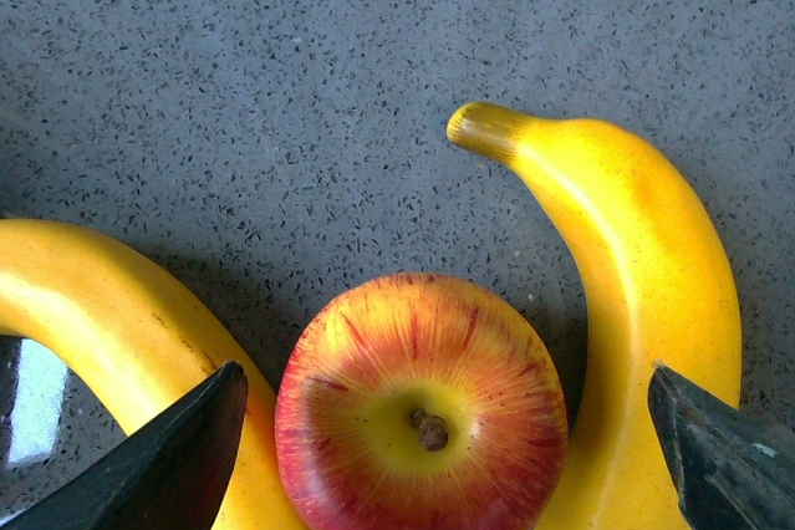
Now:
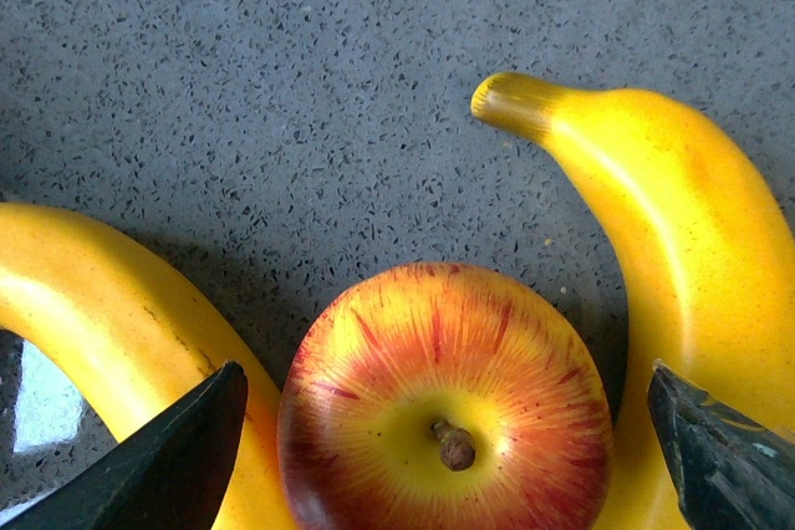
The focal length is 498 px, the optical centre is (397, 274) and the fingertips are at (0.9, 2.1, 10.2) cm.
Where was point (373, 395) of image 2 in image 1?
[360, 386]
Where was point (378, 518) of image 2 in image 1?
[365, 492]
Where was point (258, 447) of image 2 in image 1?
[256, 438]
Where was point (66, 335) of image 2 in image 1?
[80, 339]
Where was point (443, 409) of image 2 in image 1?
[421, 399]
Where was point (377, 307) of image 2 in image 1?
[363, 312]
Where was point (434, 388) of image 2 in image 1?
[413, 380]
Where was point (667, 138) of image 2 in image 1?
[617, 163]
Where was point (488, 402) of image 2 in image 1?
[459, 392]
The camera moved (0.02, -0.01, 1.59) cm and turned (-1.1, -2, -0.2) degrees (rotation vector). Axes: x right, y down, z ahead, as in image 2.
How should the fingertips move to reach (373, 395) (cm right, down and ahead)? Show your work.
In image 1: (360, 386)
Lens distortion: small
With the camera's turn undone = (360, 386) rotated by (1.1, 2, 0.2) degrees = (377, 376)
Disparity in y = 376 - 395 = -19 px
Pixels from centre = 376 - 274 = 102 px
Depth = (focal length × move down - pixels from centre × move ahead) / disparity = (498 × (-0.01) - 102 × 1.59) / (-19) = (-4.98 - 162.18) / (-19) = -167.16 / (-19) = 8.8 cm
Right of the camera = (x - centre x) × depth / focal length = (373 - 397) × 8.8 / 498 = -0.4 cm
Down from the camera = (y - centre y) × depth / focal length = (395 - 274) × 8.8 / 498 = 2.1 cm
Offset = (right, down, depth) - fingertips = (-0.4, 2.1, 8.8) - (0.9, 2.1, 10.2) = (-1.3, 0.0, -1.4) cm
Would the fingertips close on that exact spot? yes
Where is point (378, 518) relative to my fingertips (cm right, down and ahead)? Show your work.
In image 1: (365, 492)
Lens distortion: small
With the camera's turn undone = (365, 492) rotated by (1.1, 2, 0.2) degrees = (382, 480)
Disparity in y = 480 - 518 = -38 px
Pixels from centre = 480 - 274 = 206 px
Depth = (focal length × move down - pixels from centre × move ahead) / disparity = (498 × (-0.01) - 206 × 1.59) / (-38) = (-4.98 - 327.54) / (-38) = -332.52 / (-38) = 8.8 cm
Right of the camera = (x - centre x) × depth / focal length = (378 - 397) × 8.8 / 498 = -0.3 cm
Down from the camera = (y - centre y) × depth / focal length = (518 - 274) × 8.8 / 498 = 4.3 cm
Offset = (right, down, depth) - fingertips = (-0.3, 4.3, 8.8) - (0.9, 2.1, 10.2) = (-1.2, 2.2, -1.4) cm
Would the fingertips close on that exact spot? maybe
